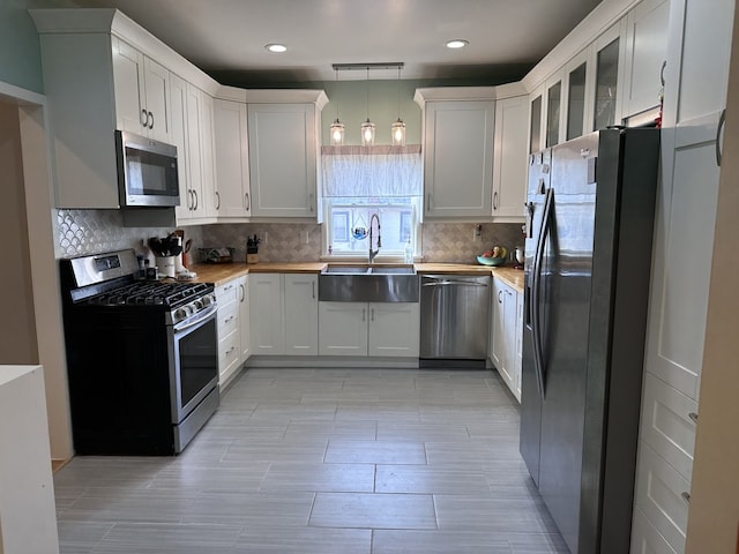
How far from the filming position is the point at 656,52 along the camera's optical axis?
213 centimetres

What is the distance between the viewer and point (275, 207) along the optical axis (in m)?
4.42

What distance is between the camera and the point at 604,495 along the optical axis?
5.59ft

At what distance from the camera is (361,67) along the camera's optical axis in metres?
4.21

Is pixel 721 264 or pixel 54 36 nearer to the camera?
pixel 721 264

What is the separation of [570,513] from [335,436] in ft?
4.97

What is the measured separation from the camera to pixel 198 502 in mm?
2359

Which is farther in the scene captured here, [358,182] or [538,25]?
[358,182]

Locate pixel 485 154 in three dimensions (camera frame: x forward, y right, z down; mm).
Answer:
(4219, 1011, -1072)

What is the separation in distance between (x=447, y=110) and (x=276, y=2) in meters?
1.80

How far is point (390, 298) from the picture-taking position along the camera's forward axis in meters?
4.19

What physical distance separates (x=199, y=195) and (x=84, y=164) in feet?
4.03

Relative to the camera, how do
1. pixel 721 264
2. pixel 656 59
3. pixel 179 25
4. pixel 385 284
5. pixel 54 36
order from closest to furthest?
1. pixel 721 264
2. pixel 656 59
3. pixel 54 36
4. pixel 179 25
5. pixel 385 284

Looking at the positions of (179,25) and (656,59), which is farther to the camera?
(179,25)

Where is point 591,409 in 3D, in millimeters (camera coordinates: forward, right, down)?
(1719, 789, 469)

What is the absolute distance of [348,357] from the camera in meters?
4.33

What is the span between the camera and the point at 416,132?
4.60 metres

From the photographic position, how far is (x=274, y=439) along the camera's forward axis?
3008 mm

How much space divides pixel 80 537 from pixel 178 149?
247cm

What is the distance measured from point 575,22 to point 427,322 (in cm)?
248

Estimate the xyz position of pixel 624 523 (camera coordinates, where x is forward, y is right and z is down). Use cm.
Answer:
(171, 90, 87)

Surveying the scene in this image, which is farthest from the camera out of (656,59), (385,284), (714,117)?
(385,284)

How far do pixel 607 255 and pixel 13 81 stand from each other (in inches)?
110
